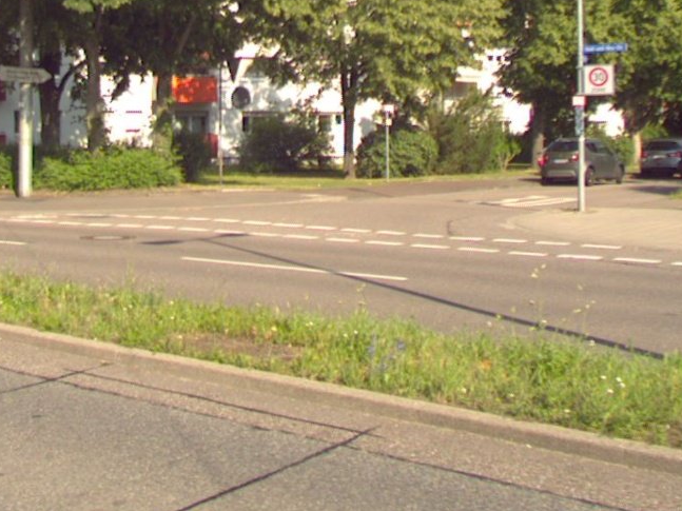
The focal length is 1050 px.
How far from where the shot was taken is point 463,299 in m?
10.0

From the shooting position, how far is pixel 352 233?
17484mm

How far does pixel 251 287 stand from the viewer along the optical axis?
1047 centimetres

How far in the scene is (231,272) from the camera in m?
11.6

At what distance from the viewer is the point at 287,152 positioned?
46149mm

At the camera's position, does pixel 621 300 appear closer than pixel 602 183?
Yes

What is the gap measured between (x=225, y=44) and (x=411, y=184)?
745 cm

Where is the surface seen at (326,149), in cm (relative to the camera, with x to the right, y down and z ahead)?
(-65, -439, 4507)

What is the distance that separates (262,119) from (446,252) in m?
32.9

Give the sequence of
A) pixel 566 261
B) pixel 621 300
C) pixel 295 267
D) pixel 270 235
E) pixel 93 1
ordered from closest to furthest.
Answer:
pixel 621 300 < pixel 295 267 < pixel 566 261 < pixel 270 235 < pixel 93 1

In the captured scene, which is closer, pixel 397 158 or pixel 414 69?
pixel 414 69

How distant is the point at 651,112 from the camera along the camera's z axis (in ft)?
191

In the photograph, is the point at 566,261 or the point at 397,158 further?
the point at 397,158

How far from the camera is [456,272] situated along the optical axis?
12.1 metres

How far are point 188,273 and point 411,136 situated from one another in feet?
91.0

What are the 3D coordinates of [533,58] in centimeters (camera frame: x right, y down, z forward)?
(773, -777, 4341)

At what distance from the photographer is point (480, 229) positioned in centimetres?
1870

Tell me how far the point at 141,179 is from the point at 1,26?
868cm

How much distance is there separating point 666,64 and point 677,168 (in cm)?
1644

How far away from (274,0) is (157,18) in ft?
14.4

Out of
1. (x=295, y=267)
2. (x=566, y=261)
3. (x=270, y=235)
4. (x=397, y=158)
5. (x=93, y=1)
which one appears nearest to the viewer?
(x=295, y=267)

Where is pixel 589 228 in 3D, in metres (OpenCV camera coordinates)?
(4.13, -0.51, 18.68)

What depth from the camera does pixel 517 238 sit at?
1683 cm
